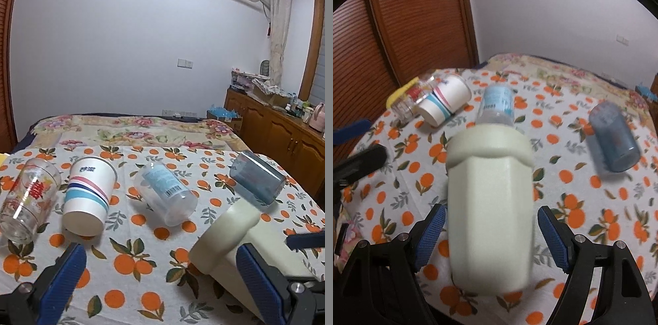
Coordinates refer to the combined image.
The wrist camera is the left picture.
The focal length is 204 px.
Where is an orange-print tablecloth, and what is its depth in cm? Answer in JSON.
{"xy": [138, 300], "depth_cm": 18.3}
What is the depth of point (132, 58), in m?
1.732
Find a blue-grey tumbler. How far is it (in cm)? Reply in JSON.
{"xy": [257, 177], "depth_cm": 33.5}
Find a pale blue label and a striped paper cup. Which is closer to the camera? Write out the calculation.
Pale blue label: at (167, 193), depth ≈ 25.1 cm
Striped paper cup: at (89, 197), depth ≈ 21.7 cm
Depths: 21.7 < 25.1
Closer to the camera: striped paper cup
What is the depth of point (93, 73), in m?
1.738
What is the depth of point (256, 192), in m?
0.345
